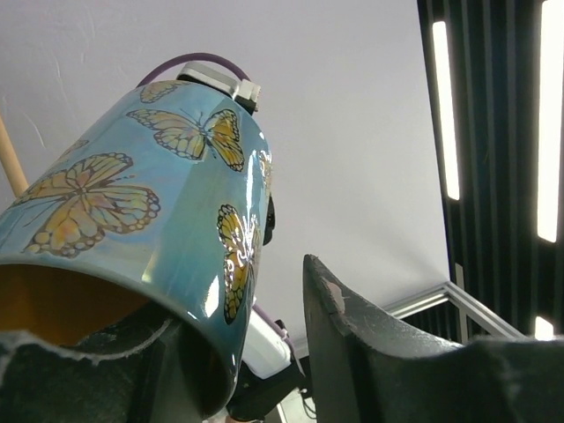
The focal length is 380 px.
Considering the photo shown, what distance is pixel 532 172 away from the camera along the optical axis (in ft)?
6.466

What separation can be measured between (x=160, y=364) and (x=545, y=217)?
2.322m

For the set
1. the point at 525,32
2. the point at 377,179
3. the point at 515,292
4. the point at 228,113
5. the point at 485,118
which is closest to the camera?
the point at 228,113

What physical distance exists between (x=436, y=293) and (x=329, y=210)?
0.393 meters

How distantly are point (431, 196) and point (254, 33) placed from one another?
53.9 centimetres

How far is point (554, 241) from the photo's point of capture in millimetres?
1955

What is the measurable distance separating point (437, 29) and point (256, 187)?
8.411 feet

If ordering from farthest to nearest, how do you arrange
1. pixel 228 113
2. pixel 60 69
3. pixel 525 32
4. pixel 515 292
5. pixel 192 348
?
pixel 515 292 → pixel 525 32 → pixel 60 69 → pixel 228 113 → pixel 192 348

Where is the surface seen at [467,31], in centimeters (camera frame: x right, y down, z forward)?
(98.3, -95.8, 206.1)

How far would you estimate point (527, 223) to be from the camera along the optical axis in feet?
6.936

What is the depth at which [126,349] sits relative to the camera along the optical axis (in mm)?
62

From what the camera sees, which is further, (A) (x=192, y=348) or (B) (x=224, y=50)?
(B) (x=224, y=50)

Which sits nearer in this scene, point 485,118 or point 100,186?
point 100,186

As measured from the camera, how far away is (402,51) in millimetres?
778

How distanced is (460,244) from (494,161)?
2.763 feet

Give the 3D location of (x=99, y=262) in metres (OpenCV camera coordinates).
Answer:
(-0.041, 0.011, 0.083)

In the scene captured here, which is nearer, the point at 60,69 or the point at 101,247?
the point at 101,247

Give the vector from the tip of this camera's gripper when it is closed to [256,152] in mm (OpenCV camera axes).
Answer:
(-2, -44, 10)

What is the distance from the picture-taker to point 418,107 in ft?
2.713

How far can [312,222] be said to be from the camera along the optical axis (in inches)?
33.47

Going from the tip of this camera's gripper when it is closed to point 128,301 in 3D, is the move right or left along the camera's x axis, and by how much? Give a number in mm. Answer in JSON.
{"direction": "left", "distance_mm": 49}

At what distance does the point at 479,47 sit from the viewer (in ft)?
6.680

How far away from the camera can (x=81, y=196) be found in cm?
9.7

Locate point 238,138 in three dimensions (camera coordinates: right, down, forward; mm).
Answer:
(-17, -29, 149)

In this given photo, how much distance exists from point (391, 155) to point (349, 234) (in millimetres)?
200

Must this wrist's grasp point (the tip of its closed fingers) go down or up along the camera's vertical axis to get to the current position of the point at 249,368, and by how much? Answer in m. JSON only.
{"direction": "down", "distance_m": 0.200}

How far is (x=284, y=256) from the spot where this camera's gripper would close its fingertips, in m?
0.713
